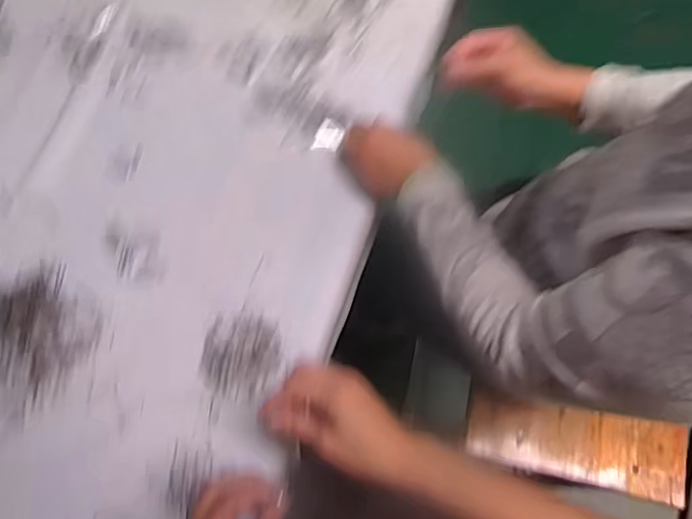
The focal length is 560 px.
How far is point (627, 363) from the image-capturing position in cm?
39.0

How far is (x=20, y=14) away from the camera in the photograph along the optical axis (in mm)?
728

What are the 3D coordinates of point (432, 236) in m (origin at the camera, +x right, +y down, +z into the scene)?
(0.086, -0.023, 0.572)

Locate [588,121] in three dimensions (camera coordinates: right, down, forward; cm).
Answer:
(28.2, -16.2, 68.3)

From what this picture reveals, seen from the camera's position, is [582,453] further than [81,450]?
Yes

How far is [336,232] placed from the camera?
680 millimetres

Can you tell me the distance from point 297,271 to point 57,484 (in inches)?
13.40

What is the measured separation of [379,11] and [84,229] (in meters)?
0.50

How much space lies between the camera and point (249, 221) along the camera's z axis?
67.4 cm

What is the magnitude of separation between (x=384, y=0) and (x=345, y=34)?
8.5cm

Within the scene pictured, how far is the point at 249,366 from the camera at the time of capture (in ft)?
2.02

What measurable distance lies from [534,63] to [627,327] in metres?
0.38

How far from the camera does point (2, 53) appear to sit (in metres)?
0.70

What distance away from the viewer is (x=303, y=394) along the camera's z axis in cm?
44.4

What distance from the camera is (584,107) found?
677 mm

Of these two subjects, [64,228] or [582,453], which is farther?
[582,453]

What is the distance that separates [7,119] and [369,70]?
1.546 ft

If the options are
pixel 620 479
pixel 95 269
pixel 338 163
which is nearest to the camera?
pixel 95 269

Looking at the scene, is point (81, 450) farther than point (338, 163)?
No

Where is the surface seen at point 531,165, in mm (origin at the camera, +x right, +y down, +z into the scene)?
(243, -125, 765)

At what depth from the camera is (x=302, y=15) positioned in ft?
2.54

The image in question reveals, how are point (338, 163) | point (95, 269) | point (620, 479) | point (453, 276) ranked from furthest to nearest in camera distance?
1. point (620, 479)
2. point (338, 163)
3. point (95, 269)
4. point (453, 276)

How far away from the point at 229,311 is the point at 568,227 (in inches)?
14.55
